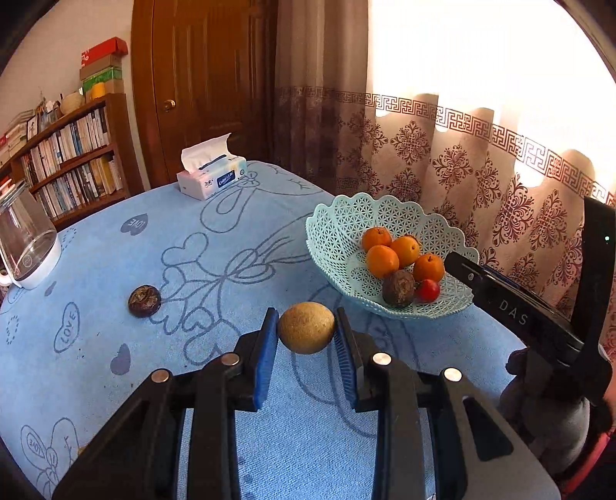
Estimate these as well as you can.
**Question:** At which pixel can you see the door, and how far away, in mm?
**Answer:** (208, 77), 939 mm

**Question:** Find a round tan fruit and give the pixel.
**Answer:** (306, 332)

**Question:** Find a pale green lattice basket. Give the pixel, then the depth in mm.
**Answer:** (335, 235), 307 mm

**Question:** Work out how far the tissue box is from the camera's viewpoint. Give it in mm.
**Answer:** About 413 mm.

